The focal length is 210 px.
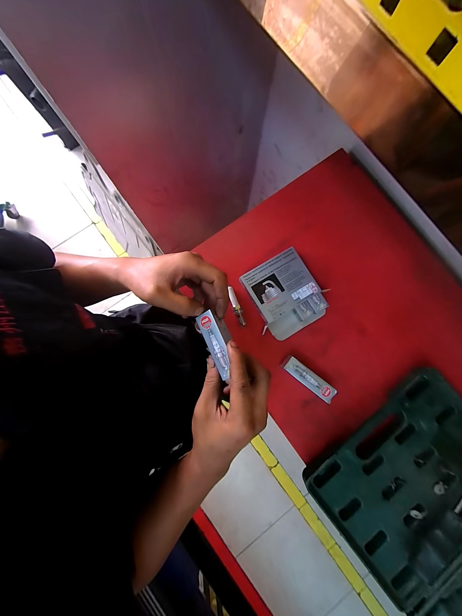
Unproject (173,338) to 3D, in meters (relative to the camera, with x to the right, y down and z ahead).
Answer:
(-0.118, 0.063, 0.428)

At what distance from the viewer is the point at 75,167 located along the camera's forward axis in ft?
5.135

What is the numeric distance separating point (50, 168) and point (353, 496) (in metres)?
2.413

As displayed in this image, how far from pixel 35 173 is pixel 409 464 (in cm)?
255.3

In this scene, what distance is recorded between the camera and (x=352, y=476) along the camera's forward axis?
311mm

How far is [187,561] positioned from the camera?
1.311 metres

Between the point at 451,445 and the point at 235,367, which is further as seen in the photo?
the point at 451,445

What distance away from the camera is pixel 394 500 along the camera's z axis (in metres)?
0.309

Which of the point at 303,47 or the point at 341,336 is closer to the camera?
the point at 303,47

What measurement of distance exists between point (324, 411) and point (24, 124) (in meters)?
2.476

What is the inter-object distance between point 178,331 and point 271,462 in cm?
141.8

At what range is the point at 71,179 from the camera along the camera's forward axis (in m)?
1.598

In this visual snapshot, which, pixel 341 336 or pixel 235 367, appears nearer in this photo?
pixel 235 367

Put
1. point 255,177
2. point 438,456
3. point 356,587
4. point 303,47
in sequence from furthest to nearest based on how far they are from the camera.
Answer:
point 356,587 > point 255,177 > point 438,456 > point 303,47

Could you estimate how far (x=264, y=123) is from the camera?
53.1 centimetres

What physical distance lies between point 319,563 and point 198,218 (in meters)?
2.132

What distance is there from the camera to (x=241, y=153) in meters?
0.593

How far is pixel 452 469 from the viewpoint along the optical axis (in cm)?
31.3

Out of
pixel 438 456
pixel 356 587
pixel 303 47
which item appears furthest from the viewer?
pixel 356 587

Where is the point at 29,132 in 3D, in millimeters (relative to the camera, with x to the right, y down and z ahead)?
(-1442, -1256, 1503)

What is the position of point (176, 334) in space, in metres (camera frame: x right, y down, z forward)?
(-0.116, 0.057, 0.445)

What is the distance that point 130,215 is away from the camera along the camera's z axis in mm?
900

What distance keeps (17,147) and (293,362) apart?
96.17 inches
